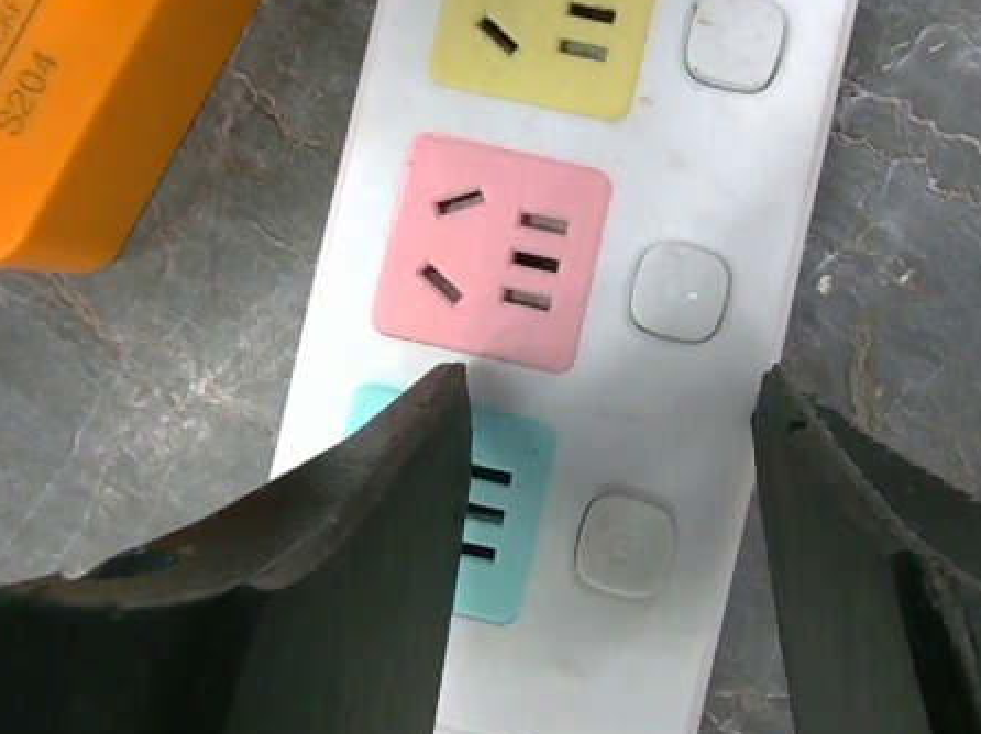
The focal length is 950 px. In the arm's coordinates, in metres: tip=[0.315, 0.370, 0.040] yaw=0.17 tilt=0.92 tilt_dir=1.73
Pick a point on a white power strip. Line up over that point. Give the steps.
White power strip: at (566, 234)
Spot straight below the gripper: (611, 380)
Gap right in the image ≈ -0.007 m
Gap up in the image ≈ 0.024 m
Image right, in the arm's axes = (cos(yaw), sin(yaw)) = (cos(0.17), sin(0.17)) = (0.986, 0.169)
Image up, in the arm's axes = (-sin(yaw), cos(yaw)) = (-0.169, 0.986)
Move = gap right × image right + gap up × image up = -0.007 × (0.986, 0.169) + 0.024 × (-0.169, 0.986) = (-0.011, 0.022) m
New position = tip + move = (0.315, 0.370) + (-0.011, 0.022) = (0.304, 0.392) m
Distance to move = √((-0.011)² + 0.022²) = 0.025 m
Already lined up (within 0.02 m)? 0.025 ≥ 0.02, so no
